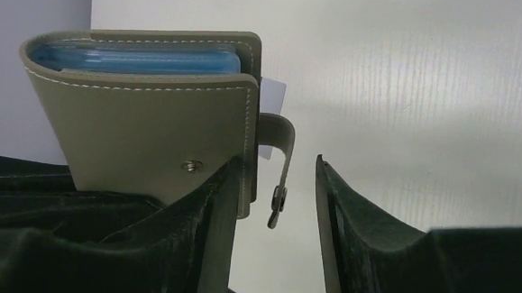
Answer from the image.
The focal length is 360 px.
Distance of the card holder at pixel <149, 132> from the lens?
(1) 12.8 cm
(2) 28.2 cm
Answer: (1)
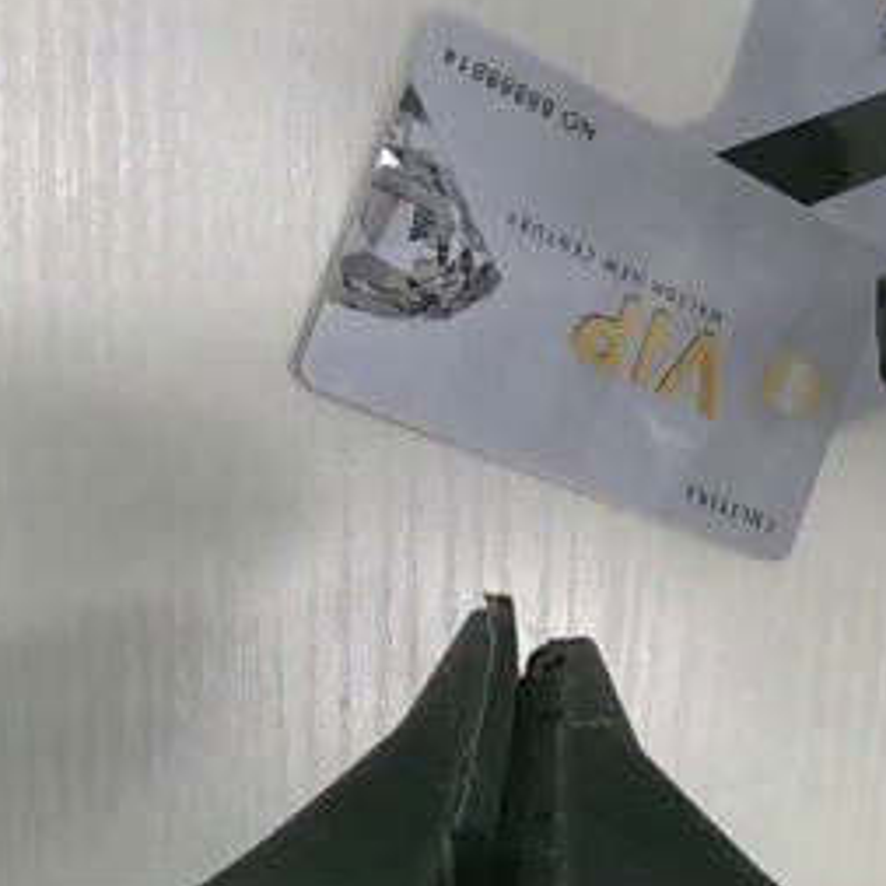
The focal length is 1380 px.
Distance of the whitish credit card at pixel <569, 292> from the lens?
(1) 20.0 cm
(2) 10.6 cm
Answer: (1)
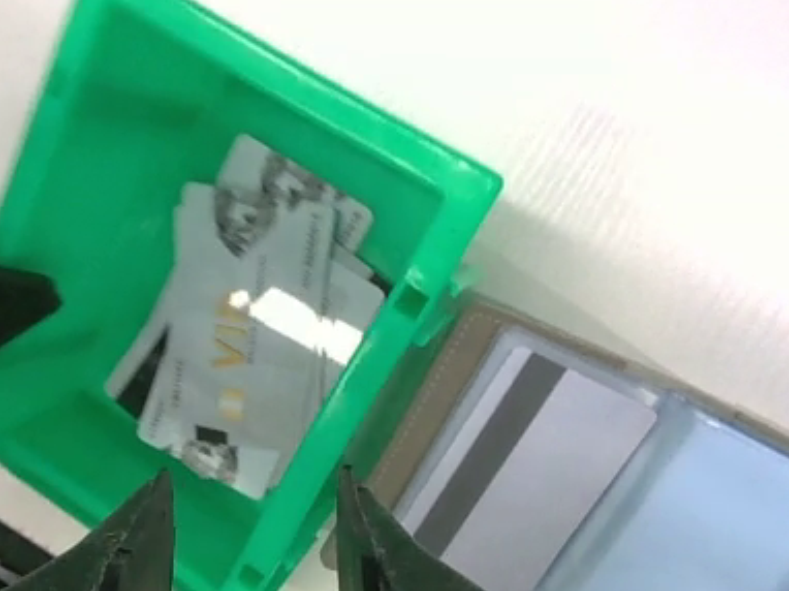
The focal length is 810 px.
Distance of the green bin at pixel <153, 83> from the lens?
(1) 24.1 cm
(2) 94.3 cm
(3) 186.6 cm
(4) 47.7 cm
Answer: (1)
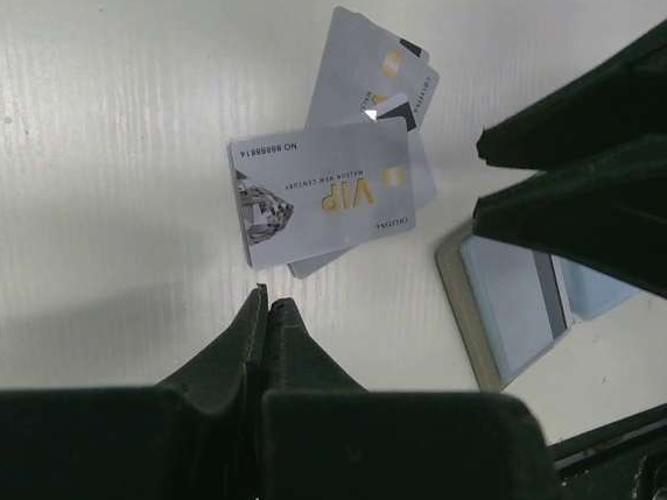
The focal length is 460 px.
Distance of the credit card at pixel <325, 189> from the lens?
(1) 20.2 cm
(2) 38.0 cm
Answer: (1)
